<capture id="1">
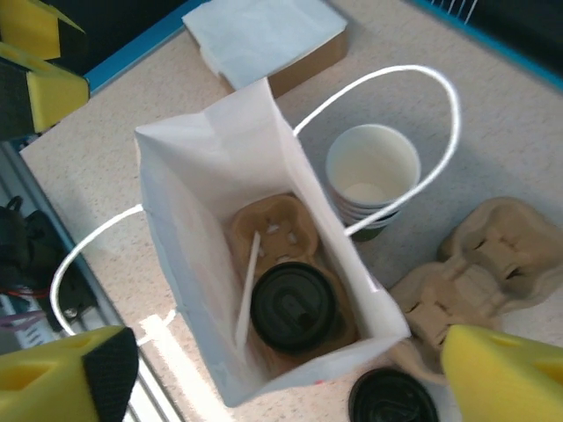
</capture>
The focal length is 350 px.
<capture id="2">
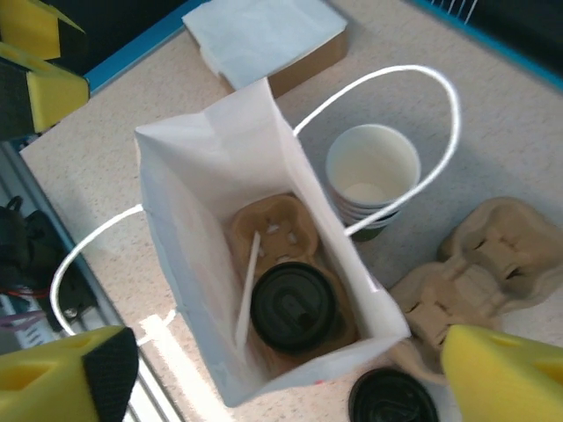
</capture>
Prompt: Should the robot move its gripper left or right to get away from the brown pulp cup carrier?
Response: left

